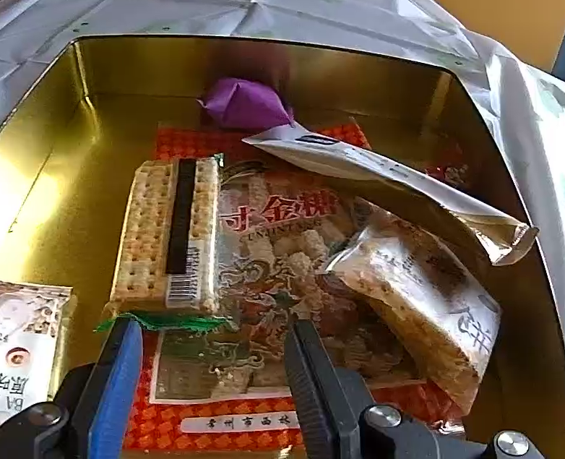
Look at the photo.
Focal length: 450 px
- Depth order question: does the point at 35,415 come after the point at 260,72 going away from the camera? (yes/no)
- no
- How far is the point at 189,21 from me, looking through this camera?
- 38.1 cm
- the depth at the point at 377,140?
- 29.6 cm
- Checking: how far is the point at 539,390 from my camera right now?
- 16.0 cm
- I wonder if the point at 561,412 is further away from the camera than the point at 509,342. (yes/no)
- no
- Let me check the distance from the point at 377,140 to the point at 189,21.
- 22.0 cm
